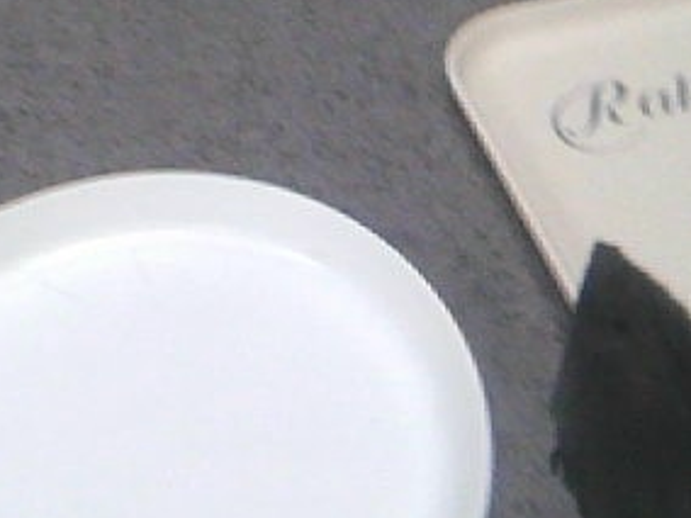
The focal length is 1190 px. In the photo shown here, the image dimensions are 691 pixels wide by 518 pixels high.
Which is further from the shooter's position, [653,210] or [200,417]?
[653,210]

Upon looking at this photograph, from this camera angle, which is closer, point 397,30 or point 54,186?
point 54,186

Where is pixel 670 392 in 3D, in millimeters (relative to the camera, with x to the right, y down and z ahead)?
(23, 9, 94)

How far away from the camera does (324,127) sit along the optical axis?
1.393 feet

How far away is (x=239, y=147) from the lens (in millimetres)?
420

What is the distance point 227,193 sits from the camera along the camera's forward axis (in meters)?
0.379

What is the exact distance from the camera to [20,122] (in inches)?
16.99

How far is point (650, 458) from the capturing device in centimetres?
9.7

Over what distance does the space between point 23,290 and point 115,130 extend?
0.081m

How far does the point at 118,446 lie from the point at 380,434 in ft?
0.239

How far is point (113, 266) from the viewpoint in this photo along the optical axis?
1.248 ft

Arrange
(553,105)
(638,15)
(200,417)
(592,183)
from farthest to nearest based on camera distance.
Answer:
(638,15), (553,105), (592,183), (200,417)

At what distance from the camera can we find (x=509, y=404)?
35.1 centimetres

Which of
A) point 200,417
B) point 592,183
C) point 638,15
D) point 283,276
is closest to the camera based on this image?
point 200,417

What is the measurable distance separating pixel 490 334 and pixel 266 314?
0.066 meters

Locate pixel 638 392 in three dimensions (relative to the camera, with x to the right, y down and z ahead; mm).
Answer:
(22, 10, 99)

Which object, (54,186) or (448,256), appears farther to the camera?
(54,186)

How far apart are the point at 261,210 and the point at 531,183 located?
89 mm

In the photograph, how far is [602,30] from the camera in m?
0.449

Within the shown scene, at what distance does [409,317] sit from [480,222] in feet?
0.187

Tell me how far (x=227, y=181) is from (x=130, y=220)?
0.113ft

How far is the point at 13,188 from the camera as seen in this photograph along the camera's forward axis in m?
0.410

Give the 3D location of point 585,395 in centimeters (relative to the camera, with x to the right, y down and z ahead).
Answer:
(2.0, 1.1, 10.7)
